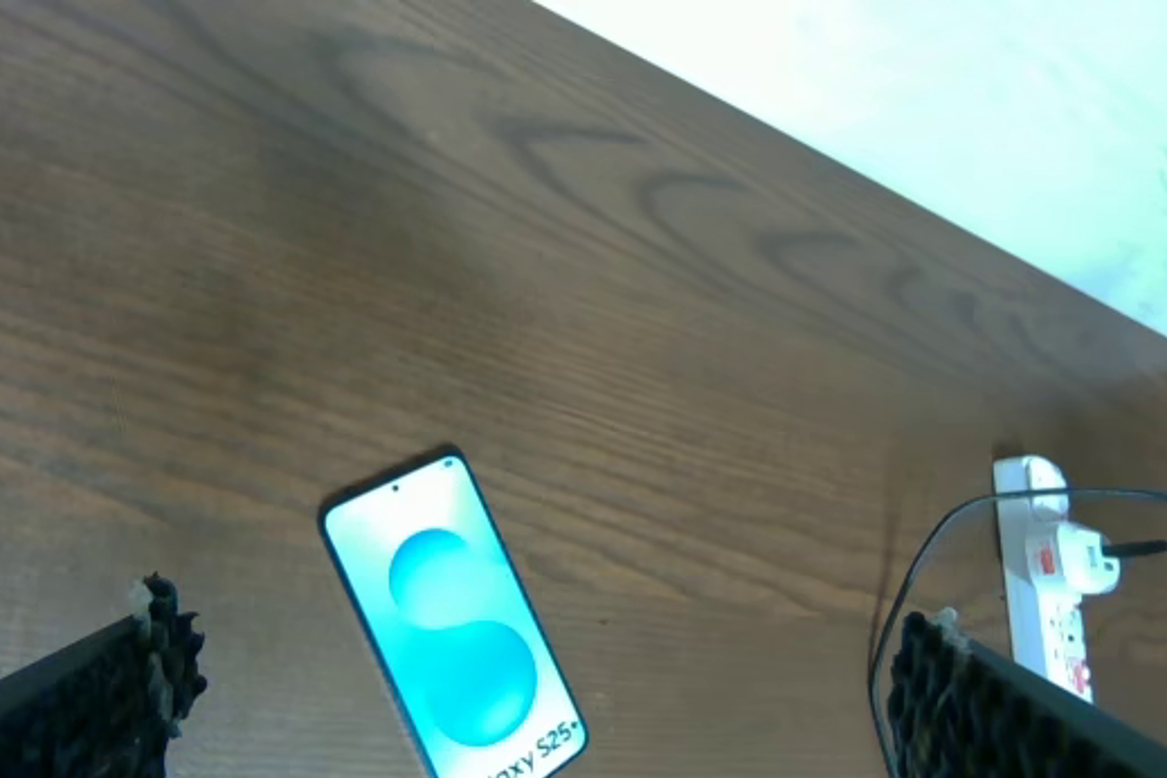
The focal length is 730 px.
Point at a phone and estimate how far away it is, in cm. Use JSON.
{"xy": [410, 529], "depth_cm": 33.2}
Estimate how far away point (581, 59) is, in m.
0.463
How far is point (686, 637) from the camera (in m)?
0.402
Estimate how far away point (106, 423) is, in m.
0.290
